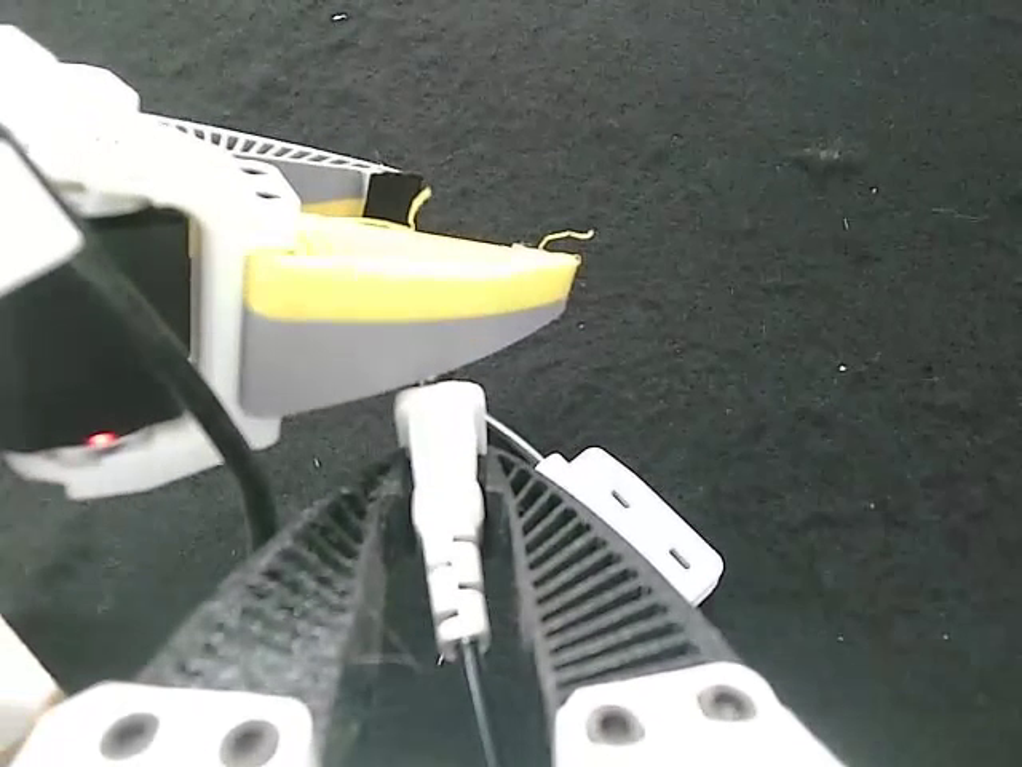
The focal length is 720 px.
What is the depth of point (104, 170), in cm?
9.5
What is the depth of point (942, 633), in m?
0.186
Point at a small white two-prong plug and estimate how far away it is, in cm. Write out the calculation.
Pixel: (444, 518)
Edge pixels: (436, 384), (479, 646)
Apparent span = sqrt((479 - 436)^2 + (646 - 384)^2) = 266 px
True span ≈ 4.3 cm
Distance from the camera = focal length * true span / apparent span = 720 * 4.3 / 266 = 11.6 cm
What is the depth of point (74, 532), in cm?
21.5
